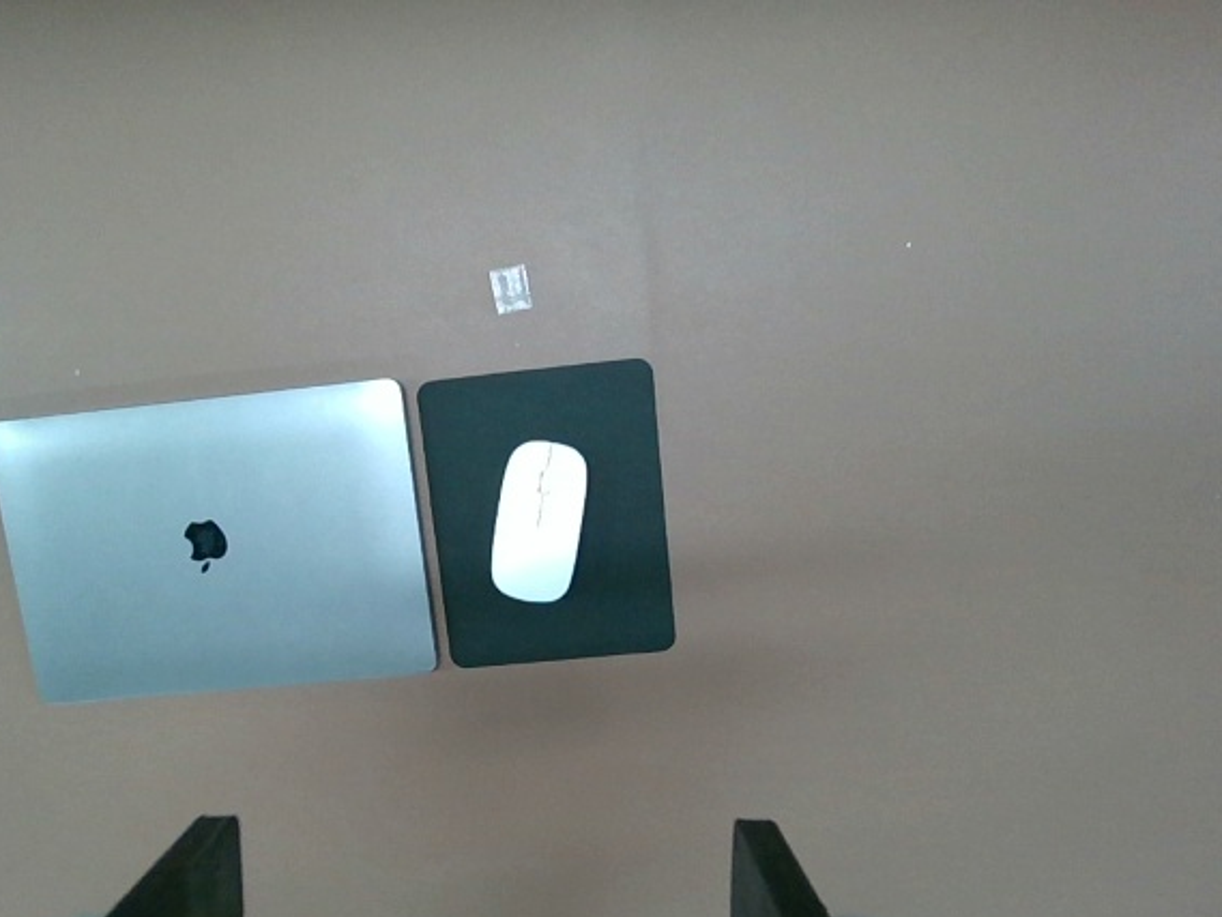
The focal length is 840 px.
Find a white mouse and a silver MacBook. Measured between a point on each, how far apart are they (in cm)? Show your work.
White mouse: at (537, 535), depth ≈ 58.4 cm
Silver MacBook: at (222, 542), depth ≈ 59.5 cm
Offset across the image ≈ 22.6 cm
Depth offset = 59.5 − 58.4 = 1.1 cm
Straight-line distance = √(offset across the image² + depth offset²) = √(22.6² + 1.1²) = 22.6 cm
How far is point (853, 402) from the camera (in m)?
0.565
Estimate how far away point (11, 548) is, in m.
0.606
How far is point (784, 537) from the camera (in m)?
0.582
